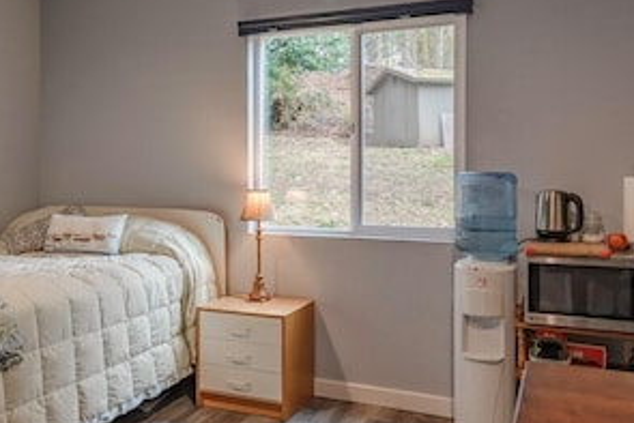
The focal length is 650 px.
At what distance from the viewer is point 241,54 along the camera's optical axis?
381cm

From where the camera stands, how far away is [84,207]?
4132 mm

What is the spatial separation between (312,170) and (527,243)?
130 centimetres

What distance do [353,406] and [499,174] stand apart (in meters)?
1.46

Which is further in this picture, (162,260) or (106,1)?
(106,1)

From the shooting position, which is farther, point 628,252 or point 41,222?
point 41,222

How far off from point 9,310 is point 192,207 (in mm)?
1739

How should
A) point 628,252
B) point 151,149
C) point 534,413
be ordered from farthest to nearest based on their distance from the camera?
point 151,149 > point 628,252 > point 534,413

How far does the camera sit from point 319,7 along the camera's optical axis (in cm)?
364

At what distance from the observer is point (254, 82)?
12.6 ft

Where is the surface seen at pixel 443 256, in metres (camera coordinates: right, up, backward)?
(0.64, -0.24, -3.44)

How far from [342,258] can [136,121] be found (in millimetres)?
1627

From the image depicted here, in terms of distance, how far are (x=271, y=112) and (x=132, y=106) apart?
97 centimetres

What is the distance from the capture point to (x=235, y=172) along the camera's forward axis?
12.6 ft

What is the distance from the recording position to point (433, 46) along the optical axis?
351cm

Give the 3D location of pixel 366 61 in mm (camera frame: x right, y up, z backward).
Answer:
(258, 832, -3644)

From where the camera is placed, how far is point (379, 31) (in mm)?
3592

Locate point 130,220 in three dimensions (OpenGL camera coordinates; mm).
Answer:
(-1111, -52, -3726)

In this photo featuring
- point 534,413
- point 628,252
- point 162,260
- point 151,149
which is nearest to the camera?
point 534,413

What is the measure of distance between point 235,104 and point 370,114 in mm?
811

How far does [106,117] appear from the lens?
13.8 feet

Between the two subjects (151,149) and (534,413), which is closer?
(534,413)

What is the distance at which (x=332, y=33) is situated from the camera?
371 cm
